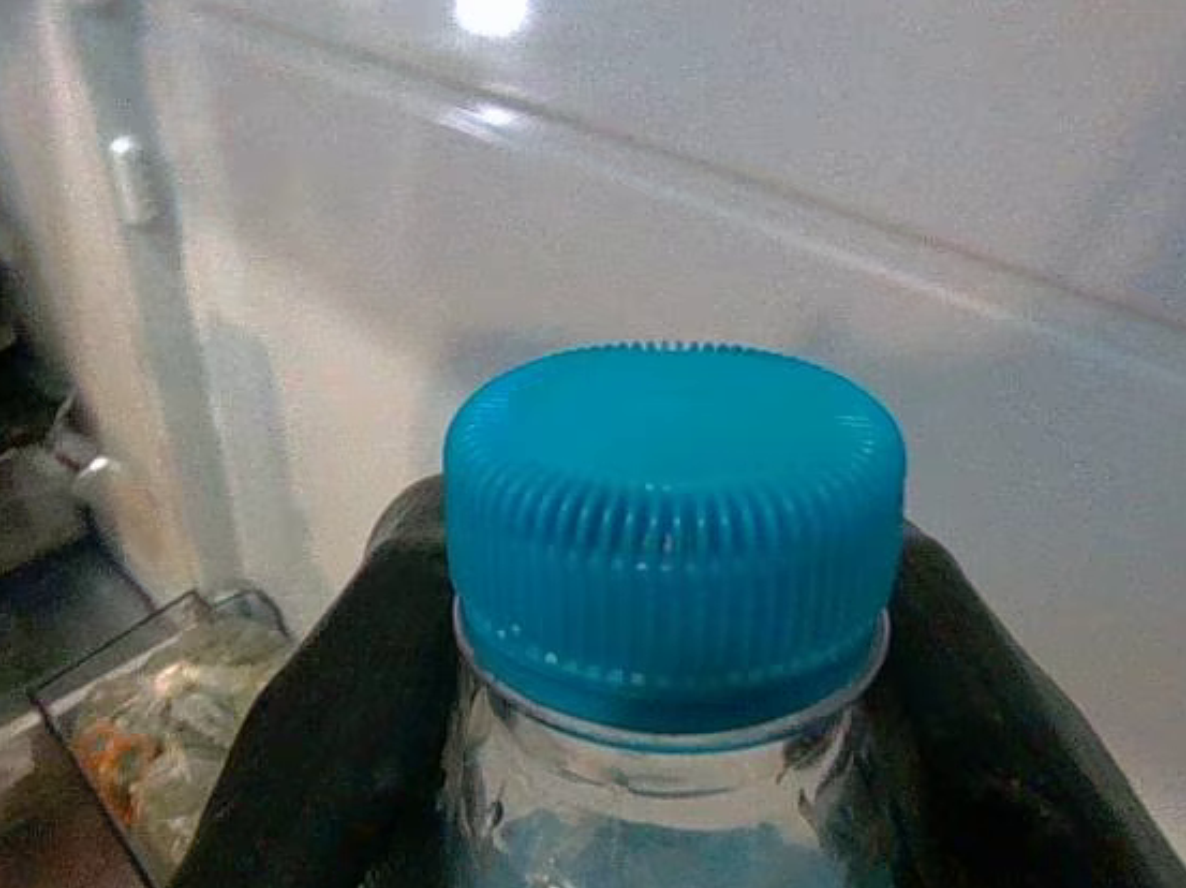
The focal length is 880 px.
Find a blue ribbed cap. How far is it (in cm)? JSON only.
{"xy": [674, 513], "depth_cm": 5.6}
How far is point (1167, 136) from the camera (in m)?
0.109
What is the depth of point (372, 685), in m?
0.062
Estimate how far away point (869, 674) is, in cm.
6.5
